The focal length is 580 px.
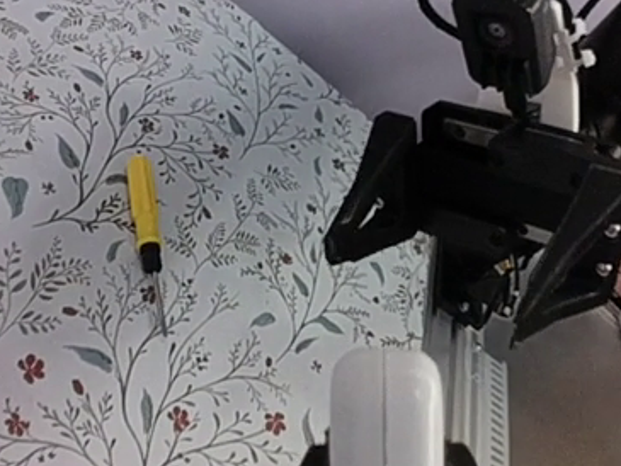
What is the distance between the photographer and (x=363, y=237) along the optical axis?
0.845 feet

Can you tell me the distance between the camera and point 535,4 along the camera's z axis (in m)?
0.19

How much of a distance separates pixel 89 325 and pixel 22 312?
0.04 metres

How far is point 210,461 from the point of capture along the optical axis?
13.58 inches

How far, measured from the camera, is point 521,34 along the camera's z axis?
203 mm

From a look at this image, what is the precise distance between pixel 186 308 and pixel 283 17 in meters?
0.50

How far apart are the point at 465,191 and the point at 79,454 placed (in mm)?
254

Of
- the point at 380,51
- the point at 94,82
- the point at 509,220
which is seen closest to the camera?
the point at 509,220

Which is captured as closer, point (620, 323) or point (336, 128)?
point (336, 128)

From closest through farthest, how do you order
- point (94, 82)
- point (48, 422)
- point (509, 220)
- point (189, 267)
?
point (509, 220) → point (48, 422) → point (189, 267) → point (94, 82)

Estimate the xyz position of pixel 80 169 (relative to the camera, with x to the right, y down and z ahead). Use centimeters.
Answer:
(-17.1, -4.4, 40.8)

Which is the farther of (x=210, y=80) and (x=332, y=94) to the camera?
(x=332, y=94)

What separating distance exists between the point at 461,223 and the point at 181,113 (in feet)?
1.05

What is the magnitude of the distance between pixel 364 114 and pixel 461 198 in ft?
1.60

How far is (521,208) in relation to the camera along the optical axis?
0.27 meters

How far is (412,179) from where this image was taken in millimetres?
282

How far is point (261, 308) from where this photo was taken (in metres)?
0.45

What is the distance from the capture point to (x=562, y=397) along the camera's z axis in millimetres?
650

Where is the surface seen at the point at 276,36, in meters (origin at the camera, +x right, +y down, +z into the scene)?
(-0.051, -0.271, 0.775)

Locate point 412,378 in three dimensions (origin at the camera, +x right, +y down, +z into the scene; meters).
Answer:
(0.014, 0.021, 0.081)

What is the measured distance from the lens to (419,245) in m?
0.65

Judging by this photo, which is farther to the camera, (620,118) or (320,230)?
(320,230)
